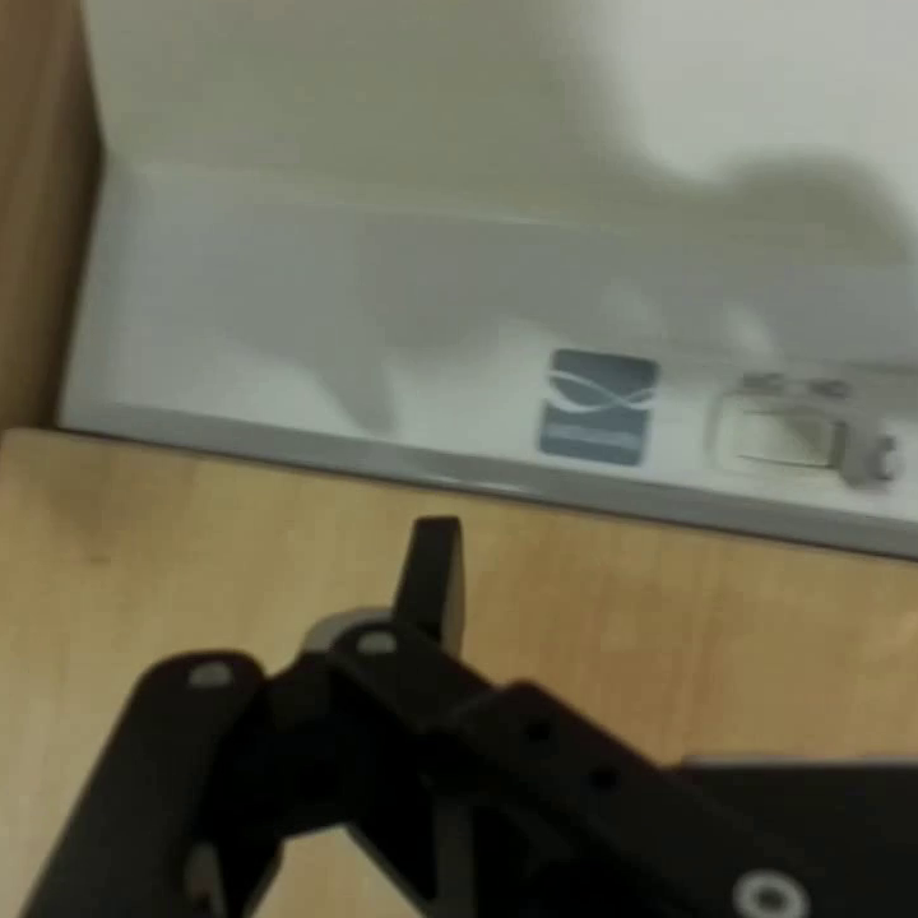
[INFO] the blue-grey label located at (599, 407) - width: 2.2 centimeters
